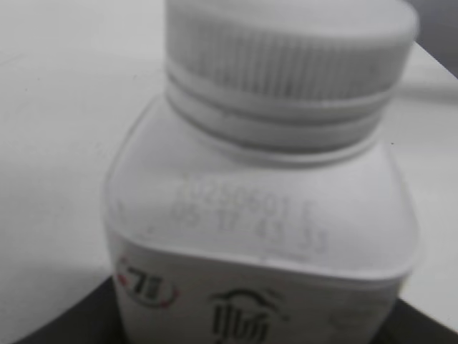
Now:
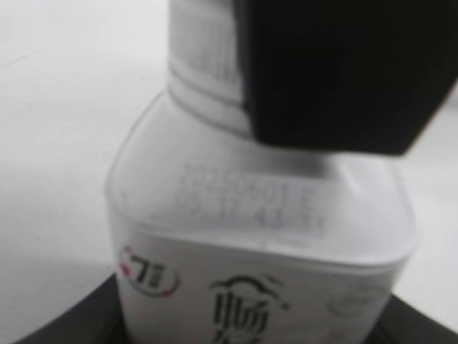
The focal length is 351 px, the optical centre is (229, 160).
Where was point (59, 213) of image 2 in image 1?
[51, 214]
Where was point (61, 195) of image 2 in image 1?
[53, 195]
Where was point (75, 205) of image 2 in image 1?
[67, 205]
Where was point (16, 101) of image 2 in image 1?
[7, 101]
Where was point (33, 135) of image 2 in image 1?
[25, 136]
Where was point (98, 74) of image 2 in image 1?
[90, 73]
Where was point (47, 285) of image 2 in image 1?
[39, 286]
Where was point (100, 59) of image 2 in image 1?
[93, 58]
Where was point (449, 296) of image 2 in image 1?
[442, 291]
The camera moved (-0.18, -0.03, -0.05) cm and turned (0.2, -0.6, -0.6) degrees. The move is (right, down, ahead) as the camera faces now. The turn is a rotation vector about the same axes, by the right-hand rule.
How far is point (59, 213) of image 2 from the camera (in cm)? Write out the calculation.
Same point in image 1: (51, 214)
Lens distortion: small
Without the rotation = (51, 214) rotated by (-0.2, 0.6, 0.6) degrees = (55, 213)
Shift in x = 55 - 59 = -4 px, too small to triangulate
Depth by eye ≈ 17.1 cm
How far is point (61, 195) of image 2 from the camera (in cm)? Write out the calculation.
Same point in image 1: (53, 195)
Lens distortion: small
Without the rotation = (53, 195) rotated by (-0.2, 0.6, 0.6) degrees = (57, 194)
Shift in x = 57 - 61 = -4 px, too small to triangulate
Depth by eye ≈ 18.1 cm
